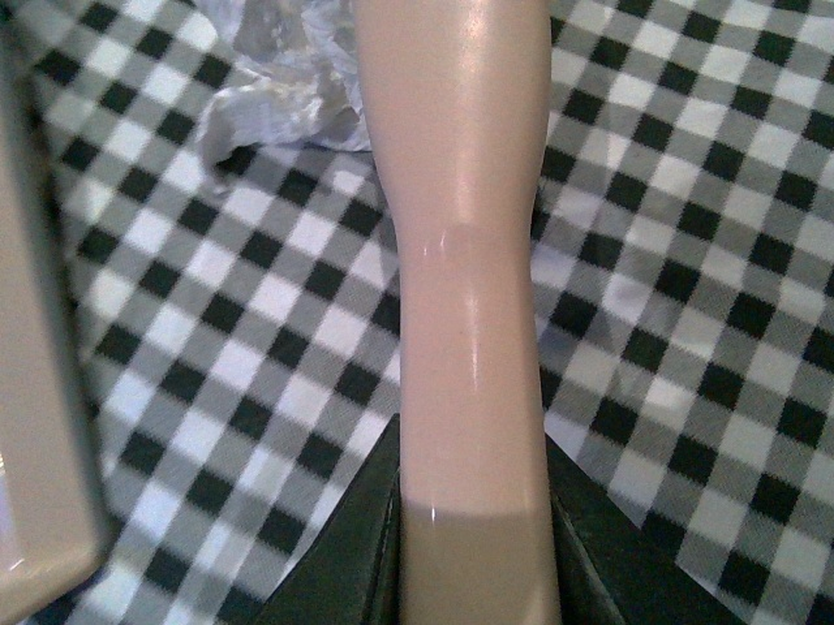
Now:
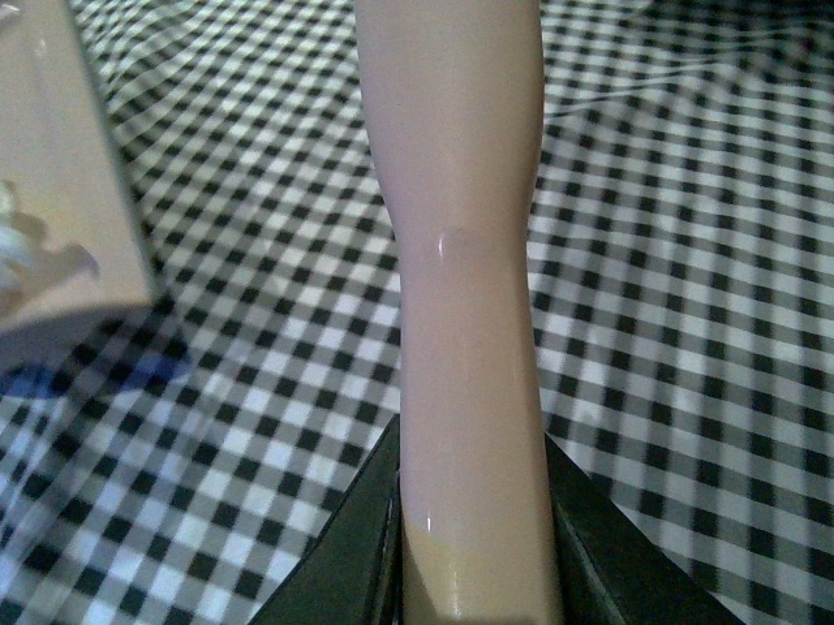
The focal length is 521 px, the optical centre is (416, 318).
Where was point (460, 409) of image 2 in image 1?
moved
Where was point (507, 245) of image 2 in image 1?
moved
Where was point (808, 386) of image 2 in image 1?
out of view
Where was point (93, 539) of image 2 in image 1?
out of view
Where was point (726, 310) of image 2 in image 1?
out of view
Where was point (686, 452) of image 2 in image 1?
out of view
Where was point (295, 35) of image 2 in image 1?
out of view
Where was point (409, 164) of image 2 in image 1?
moved
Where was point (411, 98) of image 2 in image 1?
moved
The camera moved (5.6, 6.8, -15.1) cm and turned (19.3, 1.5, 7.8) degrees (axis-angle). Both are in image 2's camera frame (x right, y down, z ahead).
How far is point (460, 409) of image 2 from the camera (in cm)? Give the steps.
Same point in image 1: it moved, so can't triangulate
Depth ≈ 7.8 cm
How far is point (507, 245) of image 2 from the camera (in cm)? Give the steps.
Same point in image 1: it moved, so can't triangulate
Depth ≈ 8.9 cm
